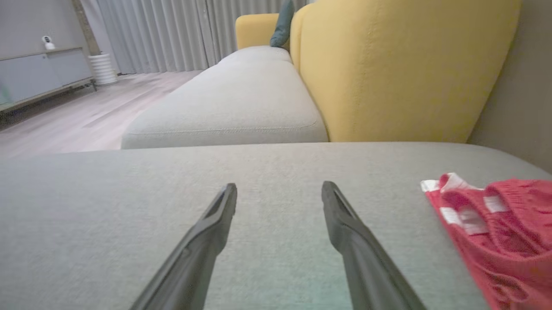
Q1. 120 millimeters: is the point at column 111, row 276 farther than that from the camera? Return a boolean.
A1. true

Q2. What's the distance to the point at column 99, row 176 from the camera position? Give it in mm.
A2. 291 millimeters

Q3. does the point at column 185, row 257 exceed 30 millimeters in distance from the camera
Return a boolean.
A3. true

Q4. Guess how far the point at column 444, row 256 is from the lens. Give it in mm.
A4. 173 millimeters

